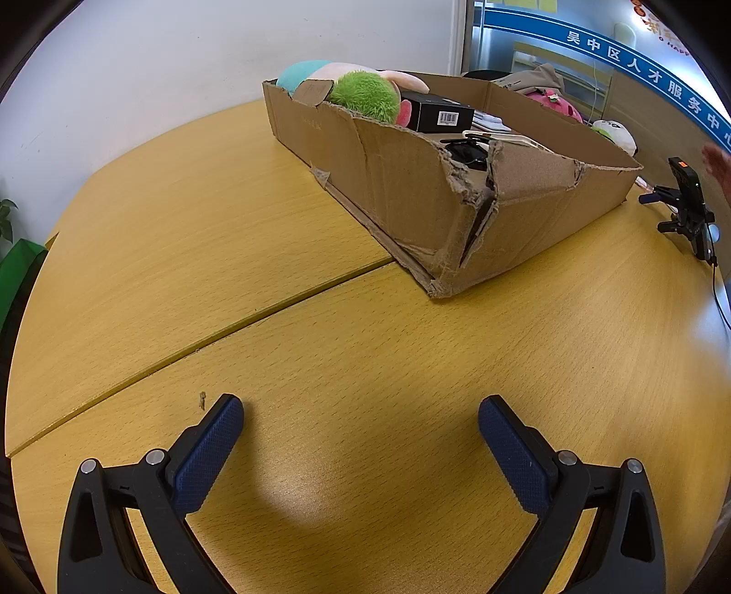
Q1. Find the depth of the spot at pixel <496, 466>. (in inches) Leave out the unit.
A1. 3.9

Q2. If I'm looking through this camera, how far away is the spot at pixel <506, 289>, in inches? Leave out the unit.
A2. 6.2

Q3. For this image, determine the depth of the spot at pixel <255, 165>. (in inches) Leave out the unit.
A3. 10.2

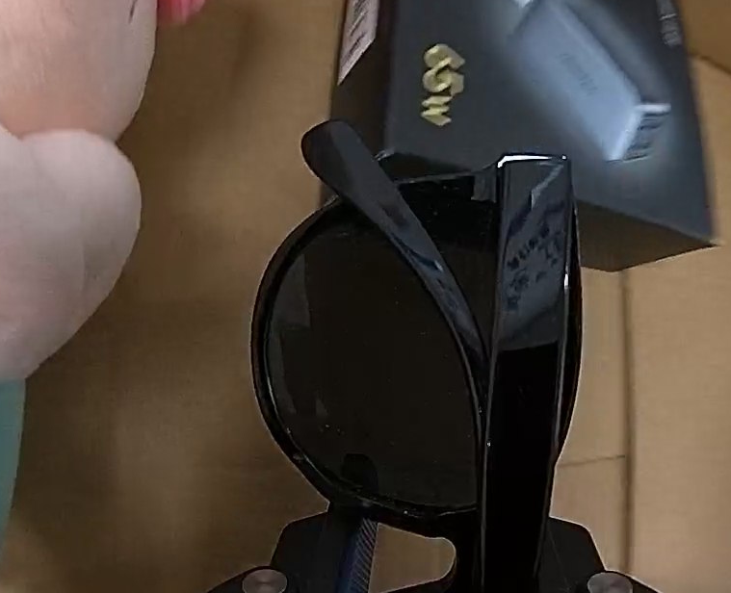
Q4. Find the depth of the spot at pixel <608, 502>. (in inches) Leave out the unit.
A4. 6.6

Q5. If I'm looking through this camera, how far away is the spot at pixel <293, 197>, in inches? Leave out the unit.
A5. 5.8

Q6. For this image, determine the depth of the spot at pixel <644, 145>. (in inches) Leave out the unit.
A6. 5.4

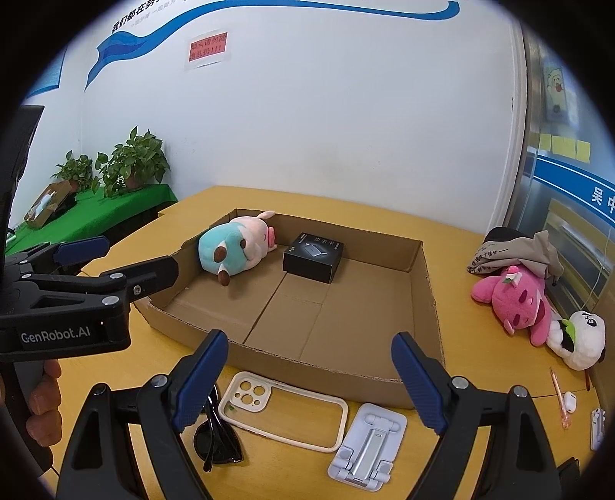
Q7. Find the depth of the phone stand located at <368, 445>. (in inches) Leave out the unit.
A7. 7.8

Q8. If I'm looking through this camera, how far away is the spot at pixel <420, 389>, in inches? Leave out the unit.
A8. 3.0

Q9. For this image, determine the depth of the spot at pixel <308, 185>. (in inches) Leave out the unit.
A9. 38.6

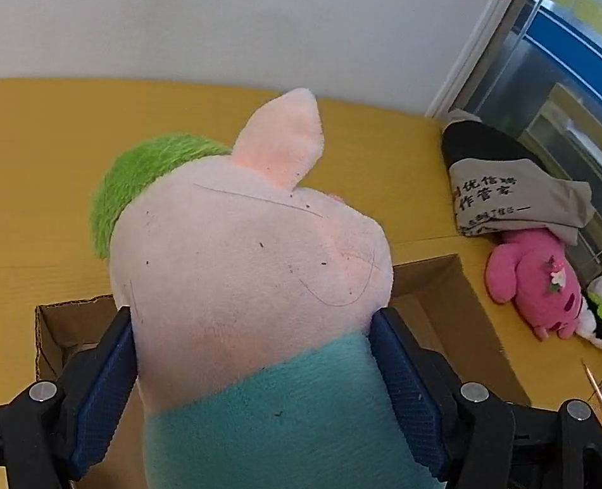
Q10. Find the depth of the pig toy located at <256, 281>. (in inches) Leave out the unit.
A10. 4.0

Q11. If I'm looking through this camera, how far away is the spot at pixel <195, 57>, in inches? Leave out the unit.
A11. 24.2

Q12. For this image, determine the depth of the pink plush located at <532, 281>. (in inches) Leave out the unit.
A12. 22.0

